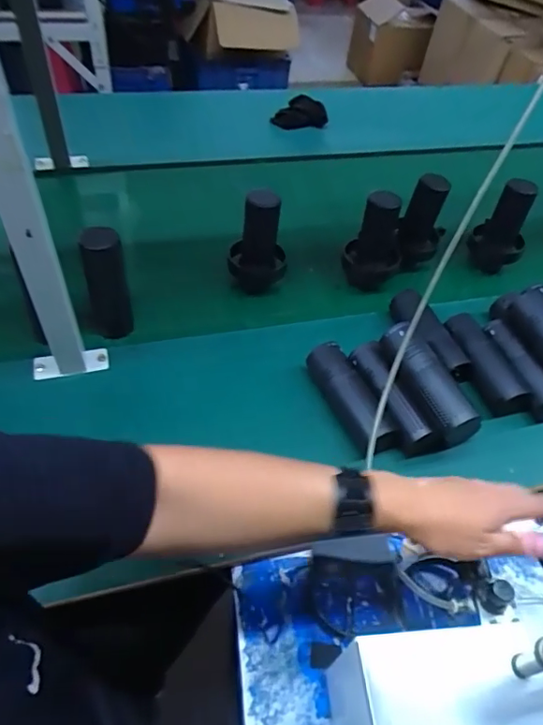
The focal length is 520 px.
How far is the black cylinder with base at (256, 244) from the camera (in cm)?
83.9
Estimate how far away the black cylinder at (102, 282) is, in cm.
74.6
